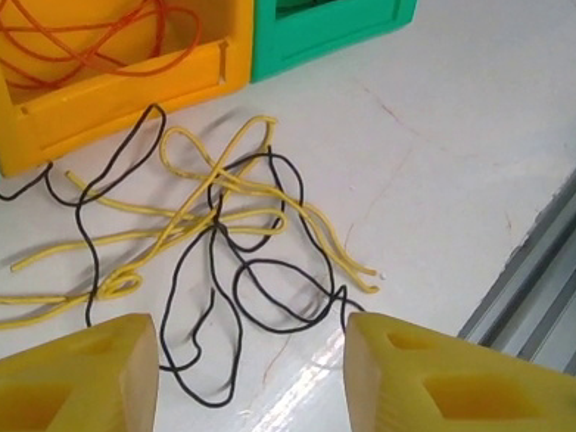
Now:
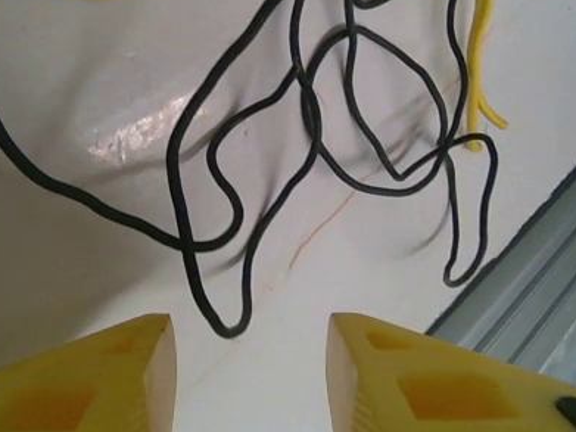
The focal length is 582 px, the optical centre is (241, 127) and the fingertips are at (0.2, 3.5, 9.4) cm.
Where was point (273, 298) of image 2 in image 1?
[258, 401]
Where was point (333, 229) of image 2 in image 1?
[284, 357]
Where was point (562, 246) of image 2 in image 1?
[543, 322]
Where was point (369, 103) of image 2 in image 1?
[278, 292]
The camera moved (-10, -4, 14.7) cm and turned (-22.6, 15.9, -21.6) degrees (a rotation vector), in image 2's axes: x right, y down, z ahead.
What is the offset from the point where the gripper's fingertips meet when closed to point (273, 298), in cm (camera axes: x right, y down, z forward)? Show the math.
In image 1: (258, 401)
Lens distortion: small
Corrected for the turn = (258, 401) rotated by (22.6, -15.9, 21.6) degrees = (44, 122)
Disparity in x = 44 - 273 = -229 px
Pixels from centre = 44 - 241 = -197 px
Depth = (focal length * move right - pixels from centre * move ahead) / disparity = (582 * (-10) - (-197) * 14.7) / (-229) = (-5820 - (-2895.9)) / (-229) = -2924.1 / (-229) = 12.8 cm
Right of the camera = (x - centre x) * depth / focal length = (273 - 241) * 12.8 / 582 = 0.7 cm
Down from the camera = (y - centre y) * depth / focal length = (298 - 127) * 12.8 / 582 = 3.8 cm
From the fingertips = (right, down, depth) - fingertips = (0.7, 3.8, 12.8) - (0.2, 3.5, 9.4) = (0.5, 0.3, 3.4) cm
Would the fingertips close on that exact spot? no
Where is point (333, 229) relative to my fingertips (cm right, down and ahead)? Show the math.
In image 1: (284, 357)
Lens distortion: small
Corrected for the turn = (284, 357) rotated by (22.6, -15.9, 21.6) degrees = (82, 93)
Disparity in x = 82 - 333 = -251 px
Pixels from centre = 82 - 241 = -159 px
Depth = (focal length * move right - pixels from centre * move ahead) / disparity = (582 * (-10) - (-159) * 14.7) / (-251) = (-5820 - (-2337.3)) / (-251) = -3482.7 / (-251) = 13.9 cm
Right of the camera = (x - centre x) * depth / focal length = (333 - 241) * 13.9 / 582 = 2.2 cm
Down from the camera = (y - centre y) * depth / focal length = (229 - 127) * 13.9 / 582 = 2.4 cm
From the fingertips = (right, down, depth) - fingertips = (2.2, 2.4, 13.9) - (0.2, 3.5, 9.4) = (2.0, -1.1, 4.5) cm
Would the fingertips close on that exact spot? no
